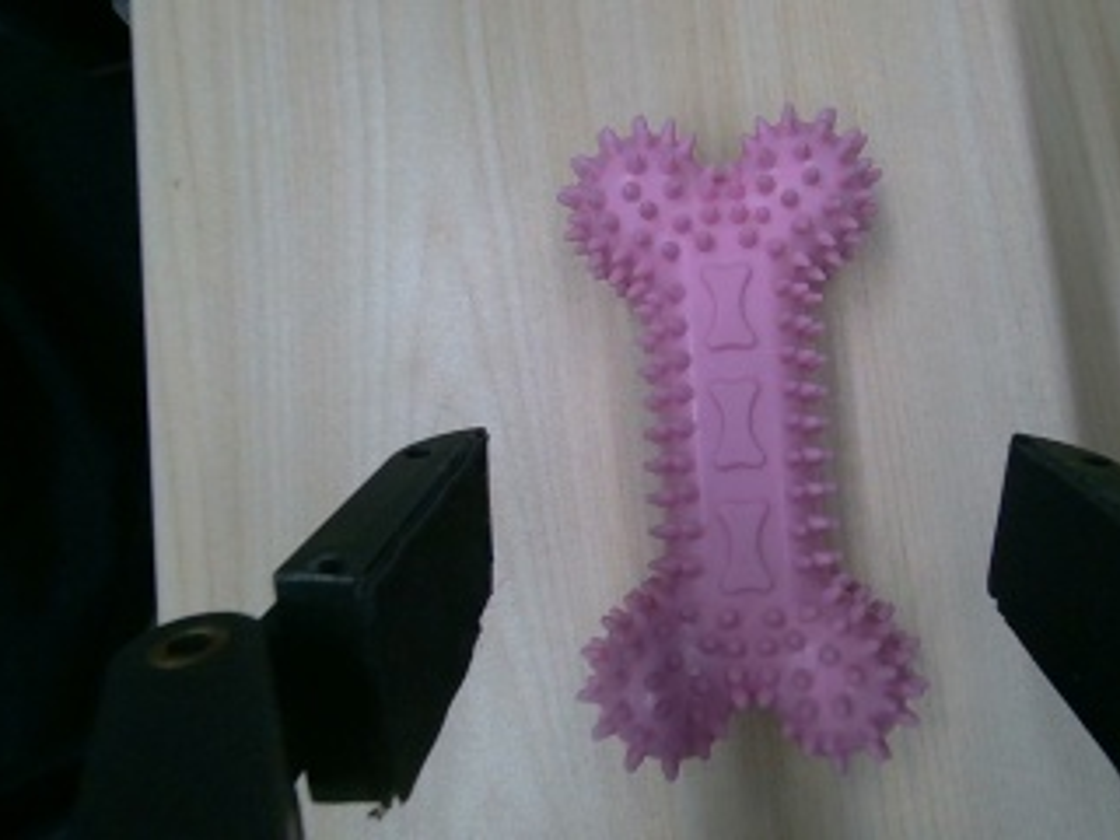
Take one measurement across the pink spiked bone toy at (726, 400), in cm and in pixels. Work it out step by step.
Actual span ≈ 9.3 cm
Edge pixels: (706, 170), (753, 703)
Span in the image = √((753 - 706)² + (703 - 170)²) = 535 px
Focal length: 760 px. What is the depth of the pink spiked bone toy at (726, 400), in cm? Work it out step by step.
Distance from the camera = focal length · actual span / span in the image = 760 · 9.3 / 535 = 13.2 cm
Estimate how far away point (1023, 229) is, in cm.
15.8
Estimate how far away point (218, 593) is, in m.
0.16
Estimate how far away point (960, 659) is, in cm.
14.9
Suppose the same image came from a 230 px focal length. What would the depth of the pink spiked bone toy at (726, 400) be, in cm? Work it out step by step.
Distance from the camera = focal length · actual span / span in the image = 230 · 9.3 / 535 = 4.0 cm
